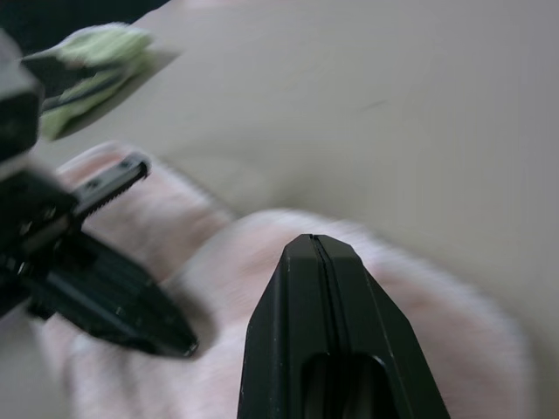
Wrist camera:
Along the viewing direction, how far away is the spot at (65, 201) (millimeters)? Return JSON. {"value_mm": 146}
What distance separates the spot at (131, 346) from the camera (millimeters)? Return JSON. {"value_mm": 129}
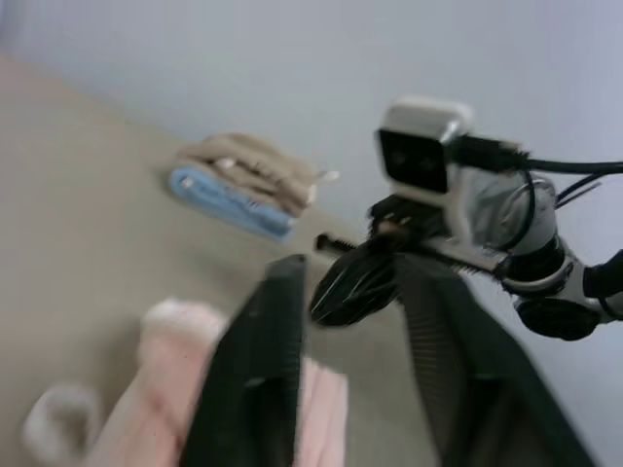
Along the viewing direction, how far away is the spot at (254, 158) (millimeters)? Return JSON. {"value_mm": 428}
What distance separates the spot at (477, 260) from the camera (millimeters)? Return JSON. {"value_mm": 235}
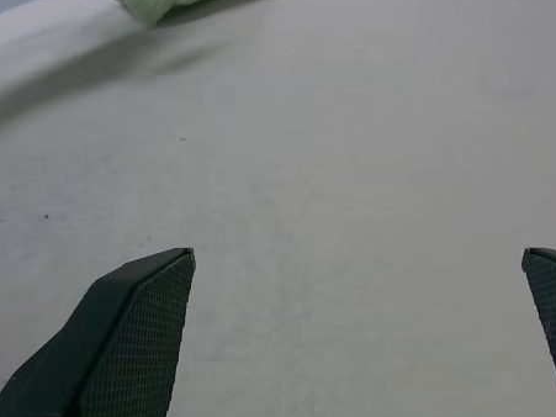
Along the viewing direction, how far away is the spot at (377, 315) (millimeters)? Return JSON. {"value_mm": 184}
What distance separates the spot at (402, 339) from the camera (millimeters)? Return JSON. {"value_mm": 173}
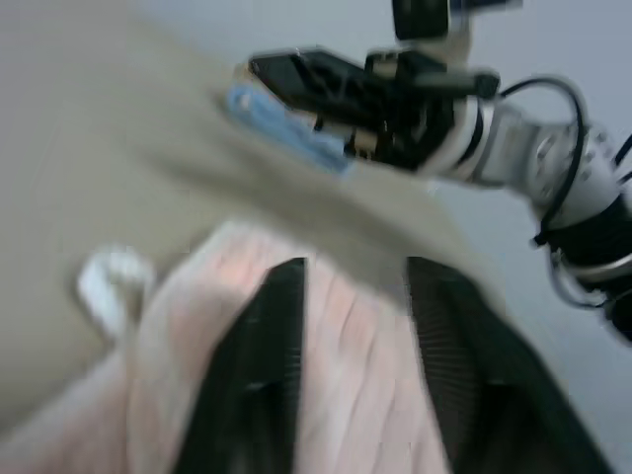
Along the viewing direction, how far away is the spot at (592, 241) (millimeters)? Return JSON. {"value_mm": 271}
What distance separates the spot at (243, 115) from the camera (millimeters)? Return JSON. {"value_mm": 393}
